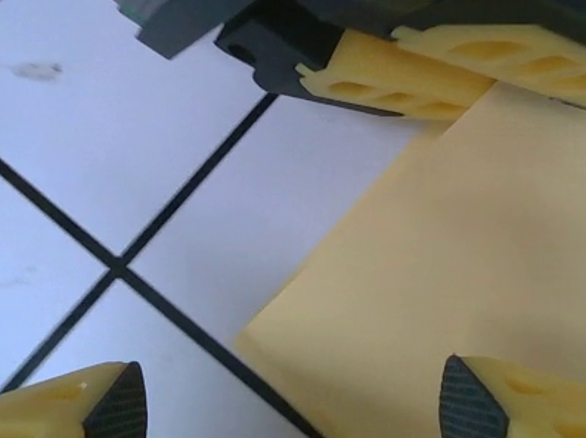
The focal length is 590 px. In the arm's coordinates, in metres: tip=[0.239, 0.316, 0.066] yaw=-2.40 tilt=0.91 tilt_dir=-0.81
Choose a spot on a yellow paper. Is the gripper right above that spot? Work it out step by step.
Yellow paper: pixel (571, 244)
Spot straight below the gripper: (302, 412)
Error right in the picture ~ 0.074 m
Error up in the picture ~ 0.041 m
Picture right, in the arm's axes = (cos(yaw), sin(yaw)) = (cos(-2.40), sin(-2.40)) = (-0.737, -0.675)
Picture up, in the arm's axes = (-sin(yaw), cos(yaw)) = (0.675, -0.737)
Move = error right * picture right + error up * picture up = 0.074 * (-0.737, -0.675) + 0.041 * (0.675, -0.737) = (-0.027, -0.080) m
Target = tip + move = (0.239, 0.316) + (-0.027, -0.080) = (0.212, 0.236) m
Length of the move = sqrt((-0.027)**2 + (-0.080)**2) = 0.084 m
Lined up (within 0.02 m)? 0.084 >= 0.02, so no
